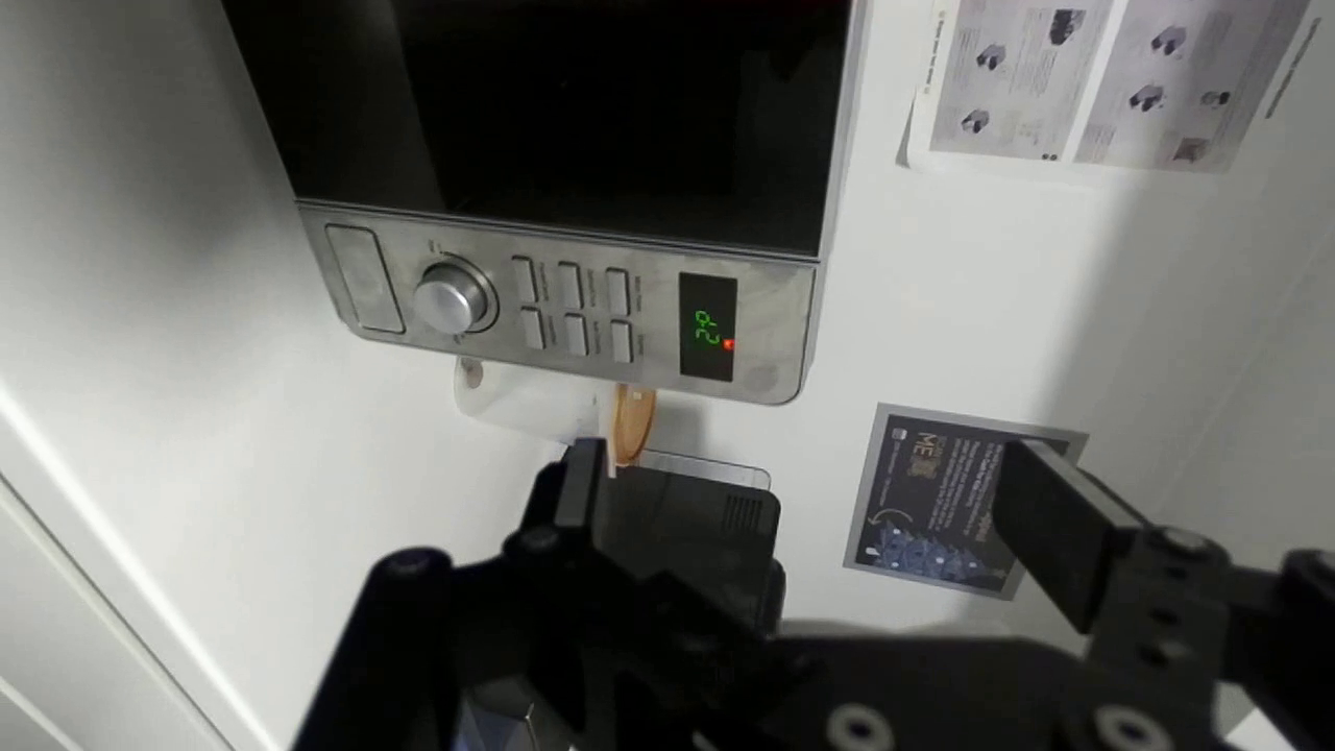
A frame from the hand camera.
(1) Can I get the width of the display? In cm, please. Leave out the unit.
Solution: 2.5
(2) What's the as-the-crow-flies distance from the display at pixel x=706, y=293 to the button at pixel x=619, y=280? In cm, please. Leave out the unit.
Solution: 3.9
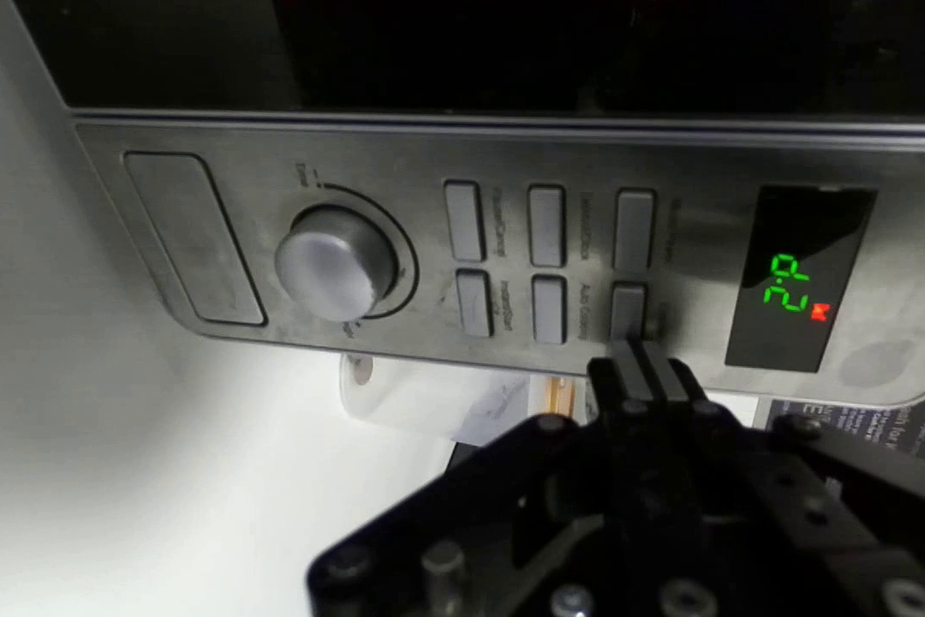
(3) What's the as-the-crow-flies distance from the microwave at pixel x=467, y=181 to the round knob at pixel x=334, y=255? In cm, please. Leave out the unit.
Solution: 4.1
